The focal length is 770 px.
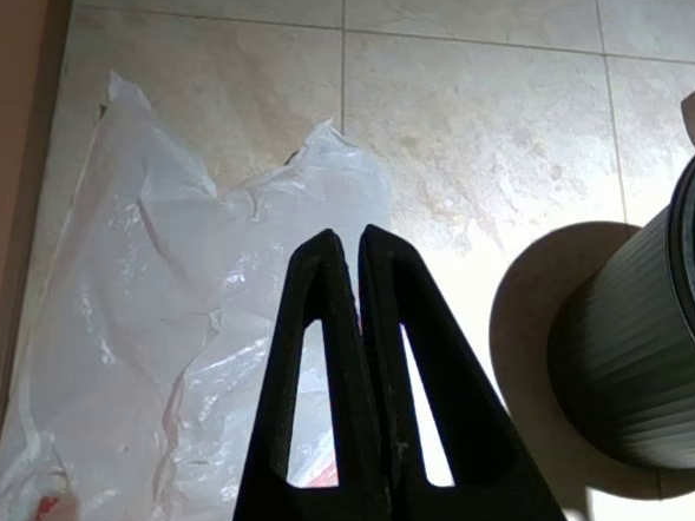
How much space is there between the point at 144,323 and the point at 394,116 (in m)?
0.414

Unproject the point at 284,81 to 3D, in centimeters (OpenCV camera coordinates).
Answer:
(-7.1, -19.0, 83.0)

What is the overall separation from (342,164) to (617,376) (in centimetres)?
29.4

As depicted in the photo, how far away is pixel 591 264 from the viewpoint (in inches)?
32.36

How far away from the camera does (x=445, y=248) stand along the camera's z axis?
2.608ft

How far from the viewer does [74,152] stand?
734 millimetres

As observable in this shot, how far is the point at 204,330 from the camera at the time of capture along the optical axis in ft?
1.740

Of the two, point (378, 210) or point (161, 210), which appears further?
point (378, 210)

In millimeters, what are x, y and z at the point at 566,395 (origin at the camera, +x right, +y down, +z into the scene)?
(202, 127, 739)

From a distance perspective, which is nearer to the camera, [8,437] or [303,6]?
[8,437]

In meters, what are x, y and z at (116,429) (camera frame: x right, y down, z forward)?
(-0.165, 0.120, 0.531)

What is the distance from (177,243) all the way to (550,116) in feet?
1.645

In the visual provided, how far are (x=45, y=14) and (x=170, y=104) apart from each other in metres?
0.149

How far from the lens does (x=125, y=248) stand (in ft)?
1.795

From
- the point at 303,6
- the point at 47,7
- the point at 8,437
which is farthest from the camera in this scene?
the point at 303,6

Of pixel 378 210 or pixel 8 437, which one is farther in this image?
pixel 378 210

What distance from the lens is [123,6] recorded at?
32.22 inches

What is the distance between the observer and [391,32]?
88.5 cm

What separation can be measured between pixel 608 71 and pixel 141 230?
612mm

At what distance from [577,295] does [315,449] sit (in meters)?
0.288

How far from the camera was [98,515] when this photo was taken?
1.736 ft

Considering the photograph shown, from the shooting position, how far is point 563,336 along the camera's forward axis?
73.4 centimetres

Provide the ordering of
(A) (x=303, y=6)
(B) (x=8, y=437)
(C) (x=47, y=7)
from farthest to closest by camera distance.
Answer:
1. (A) (x=303, y=6)
2. (C) (x=47, y=7)
3. (B) (x=8, y=437)
